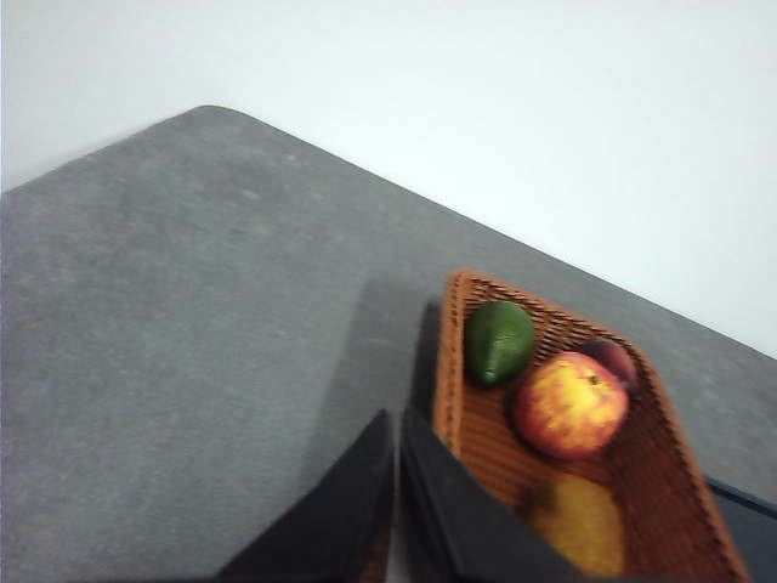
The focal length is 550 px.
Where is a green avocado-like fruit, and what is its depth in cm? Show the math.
Pixel: (499, 341)
Edges: (499, 300), (499, 383)
Size in the image = 383 − 300 = 83 px
Real size ≈ 6.7 cm
Distance from the camera = focal length × real size ÷ size in the image = 550 × 6.7 ÷ 83 = 44.4 cm
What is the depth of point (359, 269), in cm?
52.9
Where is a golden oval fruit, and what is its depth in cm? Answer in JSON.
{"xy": [577, 520], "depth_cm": 30.0}
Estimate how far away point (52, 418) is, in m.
0.281
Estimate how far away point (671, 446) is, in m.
0.397
